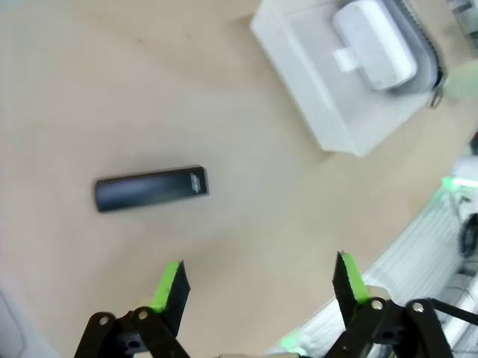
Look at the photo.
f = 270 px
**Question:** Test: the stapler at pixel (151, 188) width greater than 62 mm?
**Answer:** no

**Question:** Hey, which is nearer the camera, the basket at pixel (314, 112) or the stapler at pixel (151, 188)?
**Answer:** the stapler

